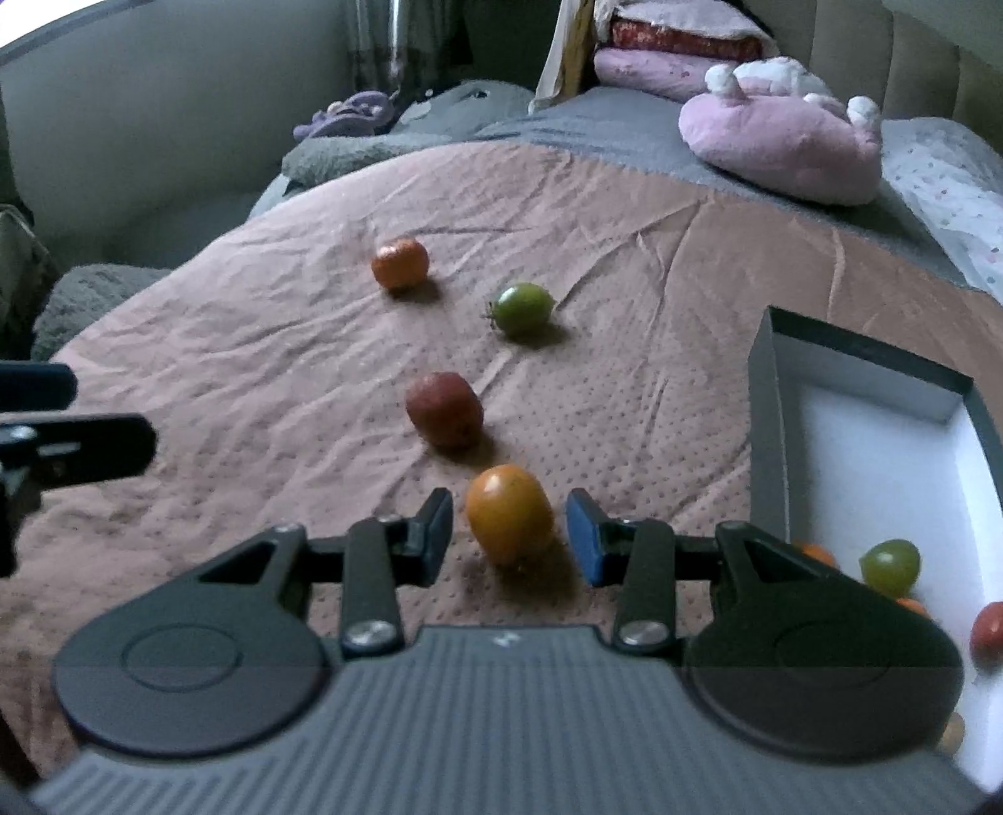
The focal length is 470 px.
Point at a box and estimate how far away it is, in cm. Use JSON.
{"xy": [761, 433], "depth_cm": 20.1}
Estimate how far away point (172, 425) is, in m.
0.204
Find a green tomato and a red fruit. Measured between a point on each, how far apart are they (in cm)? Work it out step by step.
Green tomato: at (521, 308), depth ≈ 26.9 cm
Red fruit: at (443, 409), depth ≈ 20.6 cm
Difference across the image ≈ 6.7 cm
Depth difference = 26.9 - 20.6 = 6.3 cm
Total distance = √(difference across the image² + depth difference²) = √(6.7² + 6.3²) = 9.2 cm
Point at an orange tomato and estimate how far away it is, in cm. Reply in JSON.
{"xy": [509, 522], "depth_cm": 16.3}
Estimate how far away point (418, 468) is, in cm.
20.6
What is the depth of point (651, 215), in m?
0.393
